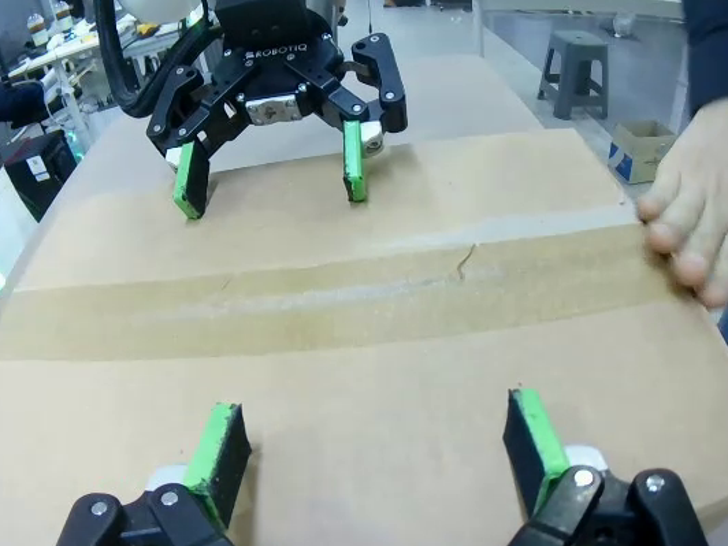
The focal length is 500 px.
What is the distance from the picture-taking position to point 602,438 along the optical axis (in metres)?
0.144

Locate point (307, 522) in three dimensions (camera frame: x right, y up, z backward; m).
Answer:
(-0.017, -0.076, -0.139)

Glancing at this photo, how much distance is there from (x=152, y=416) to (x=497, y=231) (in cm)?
17.0

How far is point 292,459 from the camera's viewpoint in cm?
15.7

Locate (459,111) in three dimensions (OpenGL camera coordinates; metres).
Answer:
(0.112, 0.187, -0.554)

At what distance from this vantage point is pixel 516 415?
0.134 m

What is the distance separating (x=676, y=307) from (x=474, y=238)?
97mm

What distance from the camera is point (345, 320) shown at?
0.660 feet

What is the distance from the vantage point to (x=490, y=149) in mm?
278

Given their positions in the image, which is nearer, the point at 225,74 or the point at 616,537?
the point at 616,537

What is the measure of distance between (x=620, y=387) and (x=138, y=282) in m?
0.219

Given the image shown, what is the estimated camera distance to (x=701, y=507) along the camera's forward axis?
118mm

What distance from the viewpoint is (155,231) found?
26.1 cm

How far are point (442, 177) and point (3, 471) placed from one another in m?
0.256

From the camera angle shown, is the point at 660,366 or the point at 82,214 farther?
the point at 82,214

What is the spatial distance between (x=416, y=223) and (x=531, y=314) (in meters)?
0.075

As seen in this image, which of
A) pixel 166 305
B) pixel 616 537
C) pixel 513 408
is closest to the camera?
pixel 616 537

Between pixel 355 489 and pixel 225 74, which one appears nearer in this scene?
pixel 355 489

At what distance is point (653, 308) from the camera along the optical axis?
0.181 m

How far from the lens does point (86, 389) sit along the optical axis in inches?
7.38

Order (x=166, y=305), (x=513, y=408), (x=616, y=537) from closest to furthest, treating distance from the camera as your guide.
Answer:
(x=616, y=537)
(x=513, y=408)
(x=166, y=305)

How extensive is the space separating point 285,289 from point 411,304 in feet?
0.186

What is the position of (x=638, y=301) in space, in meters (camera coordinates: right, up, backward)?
(0.113, -0.012, -0.185)
